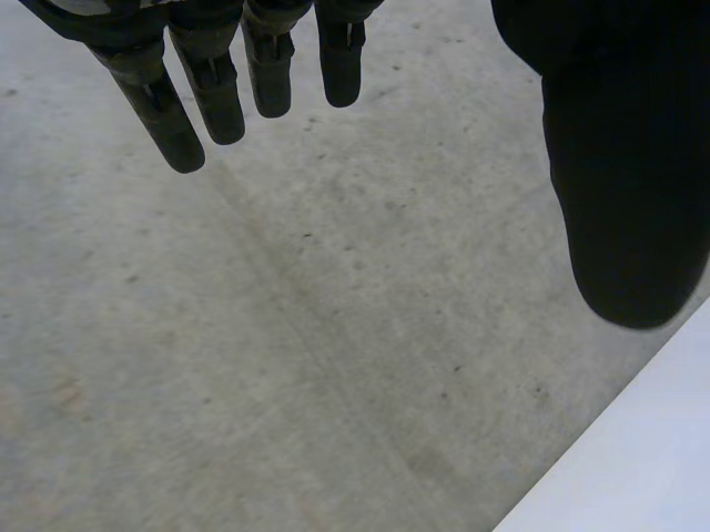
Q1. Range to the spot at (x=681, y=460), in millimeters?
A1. Roughly 405 millimeters from the viewpoint.

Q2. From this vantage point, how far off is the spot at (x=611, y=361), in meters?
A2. It's 0.623 meters away.

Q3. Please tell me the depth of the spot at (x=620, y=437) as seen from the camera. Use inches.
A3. Roughly 19.9 inches from the viewpoint.

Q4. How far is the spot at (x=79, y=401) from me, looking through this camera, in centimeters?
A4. About 46.9 centimeters from the camera.

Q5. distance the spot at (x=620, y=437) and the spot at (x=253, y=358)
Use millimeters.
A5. Straight line: 443 millimeters.

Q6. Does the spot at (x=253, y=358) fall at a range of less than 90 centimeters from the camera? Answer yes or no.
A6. Yes.

